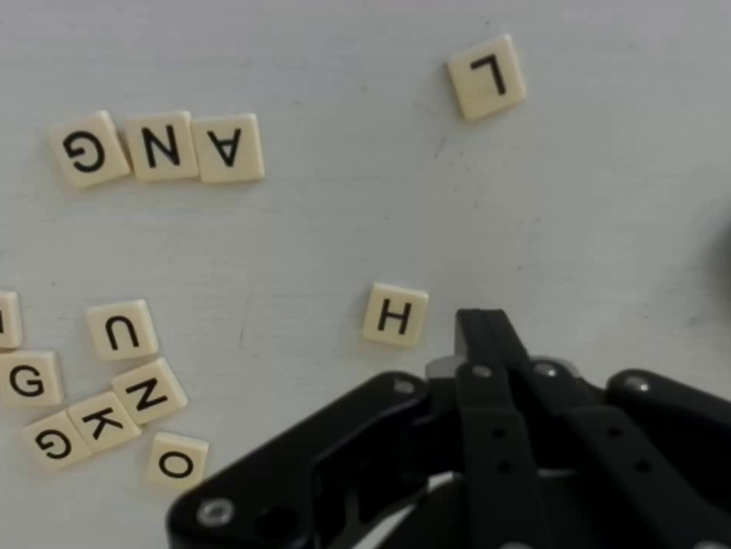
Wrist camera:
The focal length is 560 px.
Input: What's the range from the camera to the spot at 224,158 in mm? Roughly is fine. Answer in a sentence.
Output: The picture puts the spot at 224,158 at a depth of 169 mm.
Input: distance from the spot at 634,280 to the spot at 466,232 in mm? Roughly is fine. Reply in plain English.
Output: Straight-line distance, the spot at 634,280 to the spot at 466,232: 60 mm.
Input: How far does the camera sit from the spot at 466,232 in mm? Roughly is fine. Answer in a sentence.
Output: The distance from the camera to the spot at 466,232 comes out to 179 mm.
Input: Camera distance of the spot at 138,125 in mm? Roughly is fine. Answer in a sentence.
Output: The spot at 138,125 has a depth from the camera of 166 mm.
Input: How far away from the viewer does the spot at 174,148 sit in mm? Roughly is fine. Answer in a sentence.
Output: The estimated depth of the spot at 174,148 from the camera is 168 mm.
